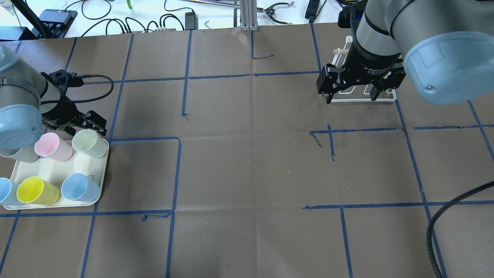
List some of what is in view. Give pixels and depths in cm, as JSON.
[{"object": "yellow cup", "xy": [34, 190], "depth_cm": 80.7}, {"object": "metal grabber tool", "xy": [270, 11], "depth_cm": 120.6}, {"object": "aluminium frame post", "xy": [249, 22], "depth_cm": 103.2}, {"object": "black power adapter", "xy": [191, 18], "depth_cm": 121.7}]
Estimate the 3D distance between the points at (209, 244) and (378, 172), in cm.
53.9
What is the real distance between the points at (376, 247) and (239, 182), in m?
0.416
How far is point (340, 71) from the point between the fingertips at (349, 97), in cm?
10.8
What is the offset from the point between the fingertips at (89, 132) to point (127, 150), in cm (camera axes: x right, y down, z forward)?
5.4, 5.4, 12.3
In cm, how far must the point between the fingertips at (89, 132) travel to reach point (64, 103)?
15.4
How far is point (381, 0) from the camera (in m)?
0.327
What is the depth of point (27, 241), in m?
0.782
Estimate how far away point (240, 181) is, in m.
0.822
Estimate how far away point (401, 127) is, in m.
0.868
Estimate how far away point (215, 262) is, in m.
0.735
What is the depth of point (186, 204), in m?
0.801
